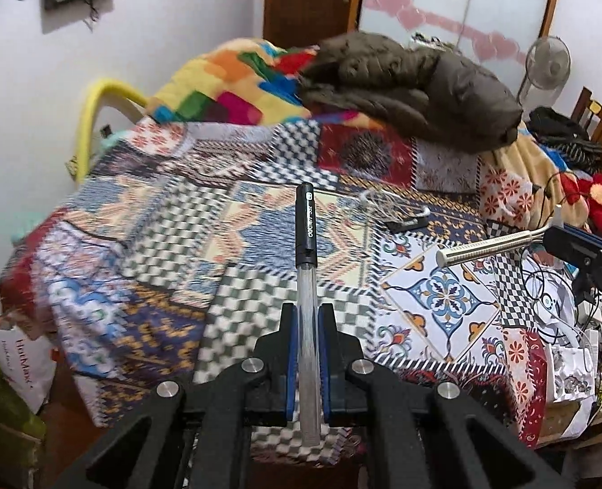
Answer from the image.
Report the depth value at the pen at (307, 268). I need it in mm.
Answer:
Around 134 mm.
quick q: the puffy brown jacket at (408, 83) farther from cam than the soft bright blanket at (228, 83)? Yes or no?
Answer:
No
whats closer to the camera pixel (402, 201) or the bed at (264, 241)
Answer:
I'd say the bed at (264, 241).
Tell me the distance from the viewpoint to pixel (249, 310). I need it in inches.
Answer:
I'd estimate 12.4 in.
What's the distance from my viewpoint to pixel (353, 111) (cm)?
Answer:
It's roughly 53.7 cm from the lens.
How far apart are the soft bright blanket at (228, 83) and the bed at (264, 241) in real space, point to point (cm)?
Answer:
51.1 cm or so.
